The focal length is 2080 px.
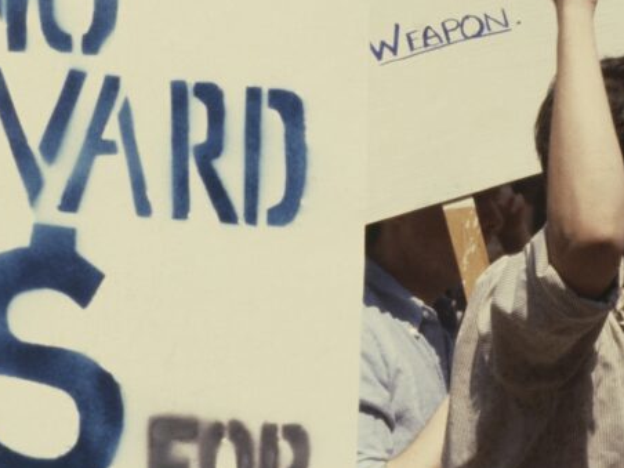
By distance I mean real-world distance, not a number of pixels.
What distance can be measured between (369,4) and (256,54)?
0.15 metres

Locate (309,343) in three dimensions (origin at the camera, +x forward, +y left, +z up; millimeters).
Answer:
(2450, 2, -128)

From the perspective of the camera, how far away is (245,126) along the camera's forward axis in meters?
2.49

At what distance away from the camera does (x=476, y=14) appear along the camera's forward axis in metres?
3.29

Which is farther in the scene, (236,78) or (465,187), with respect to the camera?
(465,187)

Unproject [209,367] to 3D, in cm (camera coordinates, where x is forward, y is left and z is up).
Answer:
(243, 12, -16)

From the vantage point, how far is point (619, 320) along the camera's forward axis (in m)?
2.70

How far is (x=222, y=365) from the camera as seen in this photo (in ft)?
7.98

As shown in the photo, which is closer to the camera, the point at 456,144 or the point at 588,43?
the point at 588,43

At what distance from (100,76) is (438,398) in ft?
3.23

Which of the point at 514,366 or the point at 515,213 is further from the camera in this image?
the point at 515,213

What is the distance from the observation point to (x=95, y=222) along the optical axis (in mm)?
2440

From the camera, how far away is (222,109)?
2.49m

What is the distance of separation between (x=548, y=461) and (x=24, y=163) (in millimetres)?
772

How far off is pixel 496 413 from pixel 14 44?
77cm

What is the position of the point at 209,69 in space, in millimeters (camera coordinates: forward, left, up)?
(2484, 122, 195)

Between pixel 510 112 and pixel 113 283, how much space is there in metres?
1.02

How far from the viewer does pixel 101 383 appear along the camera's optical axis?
7.91ft

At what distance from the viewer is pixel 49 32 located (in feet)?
8.05

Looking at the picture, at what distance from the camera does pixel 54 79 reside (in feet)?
8.02

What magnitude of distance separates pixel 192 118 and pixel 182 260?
0.57 feet
